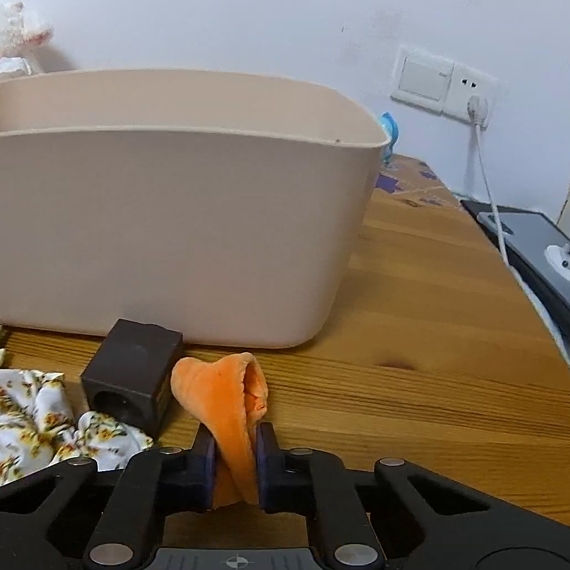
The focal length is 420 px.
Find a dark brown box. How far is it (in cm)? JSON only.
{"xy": [131, 376], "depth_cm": 16.4}
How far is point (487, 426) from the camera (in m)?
0.20
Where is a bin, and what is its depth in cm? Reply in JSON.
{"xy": [128, 226], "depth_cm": 15.7}
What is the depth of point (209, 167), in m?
0.14
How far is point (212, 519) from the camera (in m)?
0.15
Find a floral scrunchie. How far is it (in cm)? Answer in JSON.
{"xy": [45, 420], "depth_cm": 15.3}
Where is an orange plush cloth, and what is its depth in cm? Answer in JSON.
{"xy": [225, 398], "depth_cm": 13.3}
